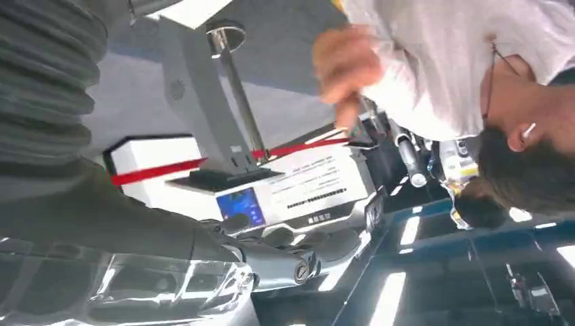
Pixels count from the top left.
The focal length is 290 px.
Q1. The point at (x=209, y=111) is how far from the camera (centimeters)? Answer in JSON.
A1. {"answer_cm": 125.6}

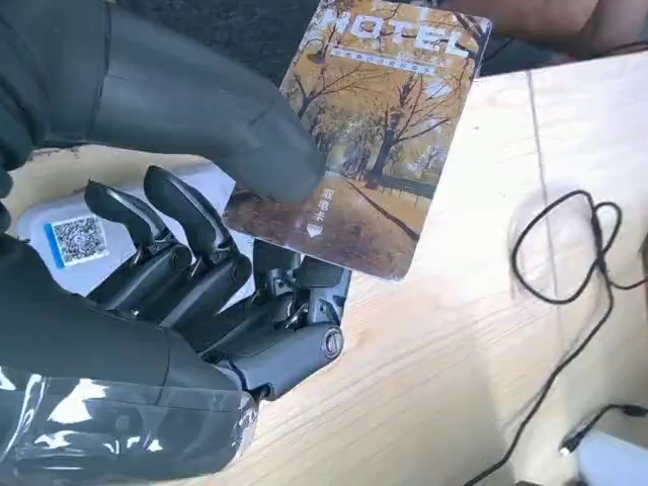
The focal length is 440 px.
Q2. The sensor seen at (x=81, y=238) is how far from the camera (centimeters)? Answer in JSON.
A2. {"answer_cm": 22.1}

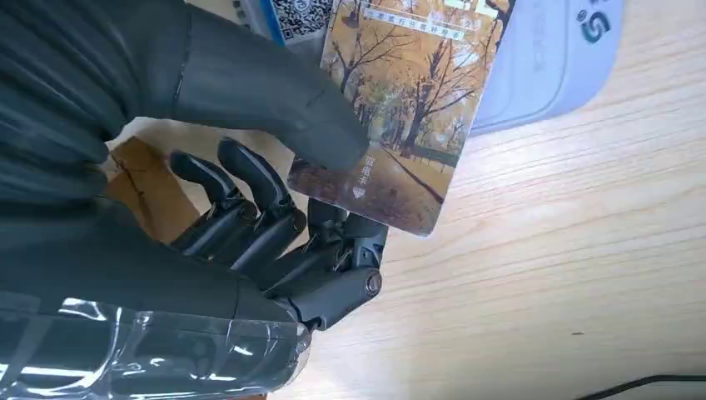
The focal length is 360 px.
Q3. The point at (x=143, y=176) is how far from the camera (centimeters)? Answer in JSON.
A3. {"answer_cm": 17.2}

